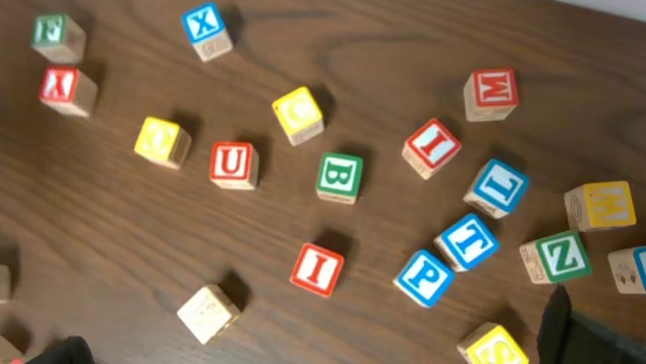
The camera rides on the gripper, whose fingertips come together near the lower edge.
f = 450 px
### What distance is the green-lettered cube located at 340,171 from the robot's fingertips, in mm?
Approximately 240mm.

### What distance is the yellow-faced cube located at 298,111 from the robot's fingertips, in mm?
Approximately 263mm.

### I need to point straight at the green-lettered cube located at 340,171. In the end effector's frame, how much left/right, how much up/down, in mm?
Right: 25mm, then down: 47mm.

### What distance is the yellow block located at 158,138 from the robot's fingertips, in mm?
Approximately 290mm.

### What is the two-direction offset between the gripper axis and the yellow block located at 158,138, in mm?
Left: 116mm, then down: 31mm.

